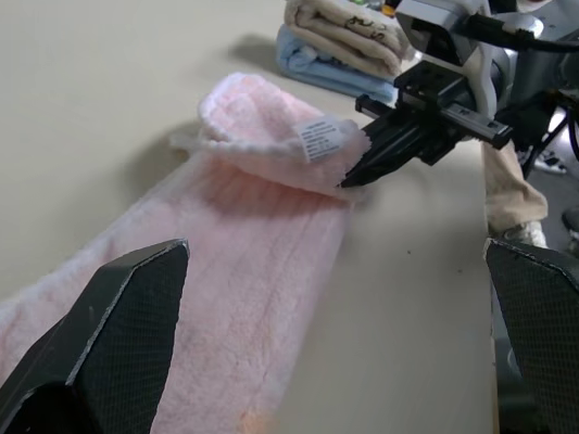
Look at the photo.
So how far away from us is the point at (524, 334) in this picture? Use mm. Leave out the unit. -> 84
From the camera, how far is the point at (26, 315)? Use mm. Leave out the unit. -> 180
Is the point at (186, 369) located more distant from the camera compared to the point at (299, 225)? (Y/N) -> N
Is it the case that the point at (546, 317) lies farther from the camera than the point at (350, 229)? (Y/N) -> N
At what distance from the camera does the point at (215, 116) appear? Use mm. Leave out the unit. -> 276
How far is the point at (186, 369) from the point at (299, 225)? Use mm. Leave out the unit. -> 121
